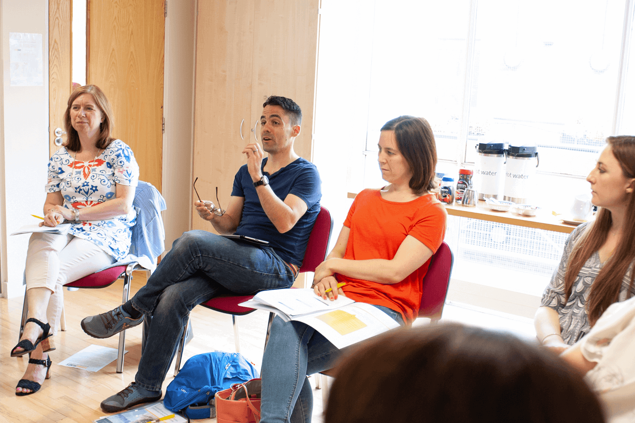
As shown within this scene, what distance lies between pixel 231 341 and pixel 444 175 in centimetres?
150

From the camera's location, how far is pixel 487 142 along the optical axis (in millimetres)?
2842

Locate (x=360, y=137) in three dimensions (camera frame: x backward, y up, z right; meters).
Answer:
(-3.79, 0.52, 0.30)

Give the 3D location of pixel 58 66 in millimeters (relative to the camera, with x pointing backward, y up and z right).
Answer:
(-3414, 909, -1630)

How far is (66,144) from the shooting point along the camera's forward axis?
2646 millimetres

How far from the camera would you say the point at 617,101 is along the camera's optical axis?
2963mm

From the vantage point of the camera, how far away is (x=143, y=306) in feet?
7.09

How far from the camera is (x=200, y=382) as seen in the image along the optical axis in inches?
84.7

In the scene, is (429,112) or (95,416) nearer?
(95,416)

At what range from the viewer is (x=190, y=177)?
13.5 ft

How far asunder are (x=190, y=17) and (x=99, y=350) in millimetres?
2479

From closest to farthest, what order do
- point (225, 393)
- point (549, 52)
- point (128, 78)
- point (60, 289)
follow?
point (225, 393) → point (60, 289) → point (549, 52) → point (128, 78)

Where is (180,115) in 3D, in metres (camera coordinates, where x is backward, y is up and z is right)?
(-4.01, 0.71, -1.01)

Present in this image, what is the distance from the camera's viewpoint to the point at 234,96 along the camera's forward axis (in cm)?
372

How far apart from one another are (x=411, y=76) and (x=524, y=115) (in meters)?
0.76

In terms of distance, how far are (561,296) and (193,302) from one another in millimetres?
1304

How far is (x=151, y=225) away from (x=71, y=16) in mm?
1674

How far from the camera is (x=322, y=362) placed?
172cm

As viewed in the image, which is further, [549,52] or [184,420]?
[549,52]

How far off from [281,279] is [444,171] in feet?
5.87

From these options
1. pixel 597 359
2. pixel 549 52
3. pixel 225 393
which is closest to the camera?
pixel 597 359

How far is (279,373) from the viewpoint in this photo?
161 cm

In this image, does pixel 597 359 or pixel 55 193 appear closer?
pixel 597 359
